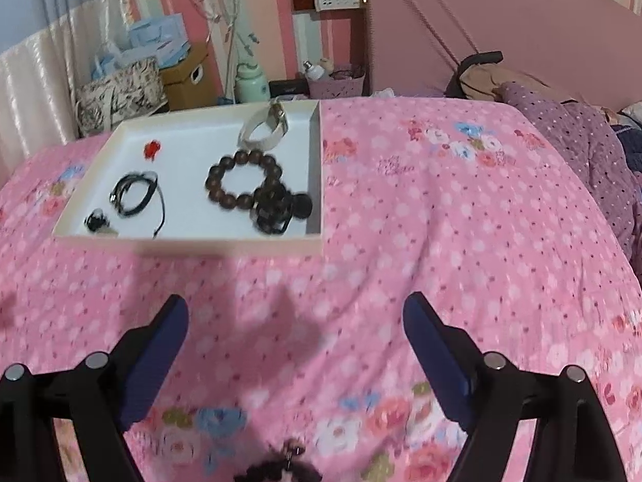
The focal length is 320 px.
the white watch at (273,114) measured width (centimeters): 7
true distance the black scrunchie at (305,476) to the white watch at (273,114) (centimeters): 43
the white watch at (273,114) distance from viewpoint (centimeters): 45
